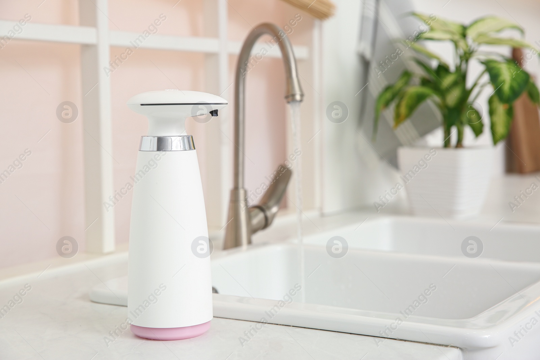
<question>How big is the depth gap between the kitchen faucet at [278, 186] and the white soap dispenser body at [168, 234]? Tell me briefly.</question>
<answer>By about 391 mm.</answer>
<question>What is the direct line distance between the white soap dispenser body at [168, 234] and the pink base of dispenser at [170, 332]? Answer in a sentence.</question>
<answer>My estimate is 80 mm.</answer>
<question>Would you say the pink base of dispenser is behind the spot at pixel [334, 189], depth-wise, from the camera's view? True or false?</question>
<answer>false</answer>
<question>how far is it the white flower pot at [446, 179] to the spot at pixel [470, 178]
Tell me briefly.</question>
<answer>Around 37 mm, point to point.</answer>
